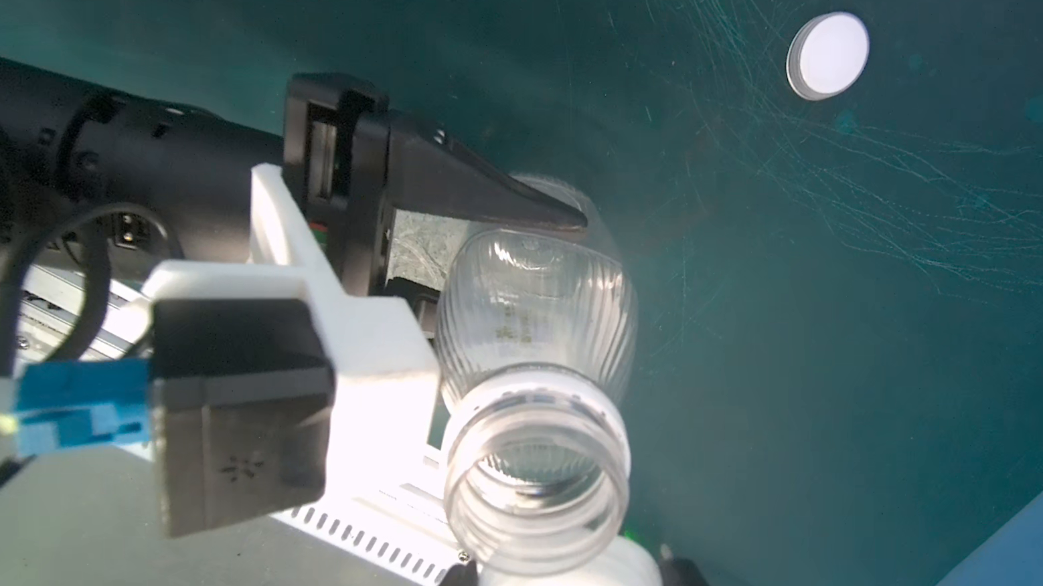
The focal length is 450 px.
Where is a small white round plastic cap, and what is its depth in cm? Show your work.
Location: (828, 55)
Edges: (810, 21), (844, 89)
Size in pixels = sqrt((844 - 810)^2 + (89 - 21)^2) = 76 px
True size ≈ 4.2 cm
Distance from the camera = focal length * true size / size in pixels = 450 * 4.2 / 76 = 24.9 cm
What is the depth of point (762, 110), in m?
0.27
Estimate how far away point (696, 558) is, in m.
0.40
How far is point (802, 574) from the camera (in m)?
0.40
